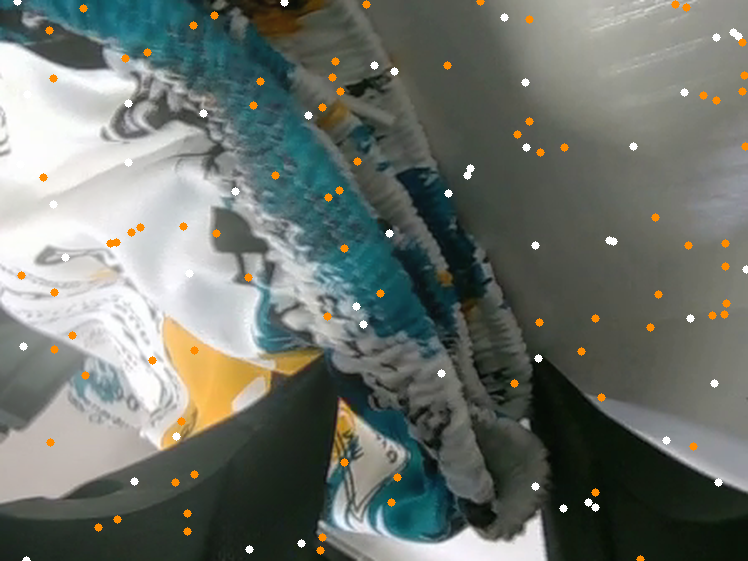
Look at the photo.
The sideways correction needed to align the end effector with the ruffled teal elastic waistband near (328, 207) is 1.4cm left.
